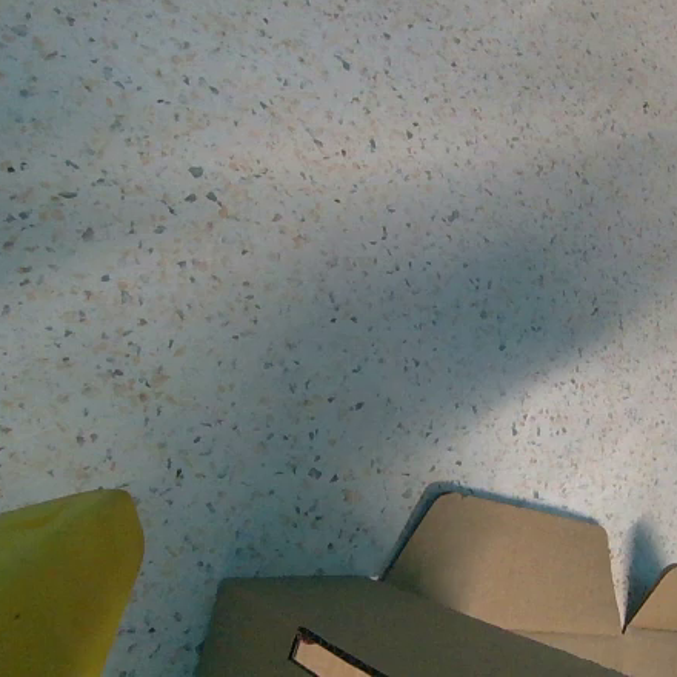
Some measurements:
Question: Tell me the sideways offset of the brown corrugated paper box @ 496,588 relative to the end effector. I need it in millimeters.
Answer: 25 millimeters to the right

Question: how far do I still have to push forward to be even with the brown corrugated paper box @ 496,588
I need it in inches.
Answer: about 3.8 inches

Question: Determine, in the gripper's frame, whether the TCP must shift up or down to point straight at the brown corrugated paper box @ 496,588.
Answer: down

